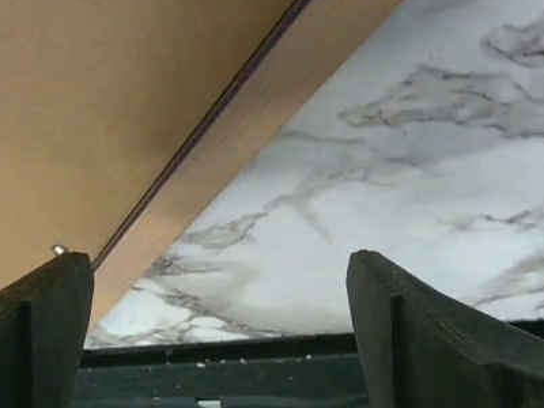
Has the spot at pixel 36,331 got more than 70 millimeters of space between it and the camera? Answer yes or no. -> yes
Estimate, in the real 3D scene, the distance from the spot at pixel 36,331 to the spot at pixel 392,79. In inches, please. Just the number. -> 4.2
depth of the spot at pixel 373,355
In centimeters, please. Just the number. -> 12.8
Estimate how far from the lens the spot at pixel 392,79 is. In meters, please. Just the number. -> 0.143
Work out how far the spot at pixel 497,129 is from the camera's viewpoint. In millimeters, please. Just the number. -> 150
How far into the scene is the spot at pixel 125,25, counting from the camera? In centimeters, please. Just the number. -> 13.6
